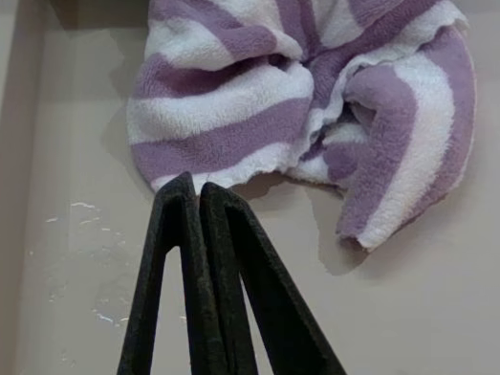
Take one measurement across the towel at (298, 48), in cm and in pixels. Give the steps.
Actual size ≈ 16.6 cm
Edge pixels: (148, 20), (474, 82)
Size in pixels = √((474 - 148)² + (82 - 20)²) = 332 px
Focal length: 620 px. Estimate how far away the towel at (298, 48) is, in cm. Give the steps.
Distance from the camera = focal length · actual size / size in pixels = 620 · 16.6 / 332 = 31.0 cm
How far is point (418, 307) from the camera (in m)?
0.274
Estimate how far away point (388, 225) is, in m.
0.274
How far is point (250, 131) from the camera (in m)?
0.298
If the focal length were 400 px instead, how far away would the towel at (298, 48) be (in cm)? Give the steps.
Distance from the camera = focal length · actual size / size in pixels = 400 · 16.6 / 332 = 20.0 cm
